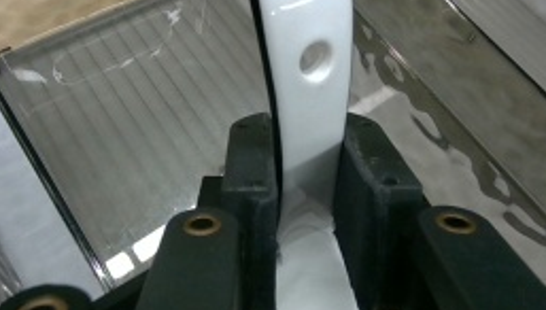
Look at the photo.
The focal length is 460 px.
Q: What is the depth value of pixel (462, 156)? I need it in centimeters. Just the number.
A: 20.6
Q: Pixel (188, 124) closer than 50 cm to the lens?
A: yes
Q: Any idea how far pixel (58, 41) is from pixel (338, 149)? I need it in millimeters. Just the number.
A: 223
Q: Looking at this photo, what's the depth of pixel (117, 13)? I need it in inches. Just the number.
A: 10.7
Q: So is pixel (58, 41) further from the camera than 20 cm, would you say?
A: yes
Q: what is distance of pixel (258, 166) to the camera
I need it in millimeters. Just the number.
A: 84
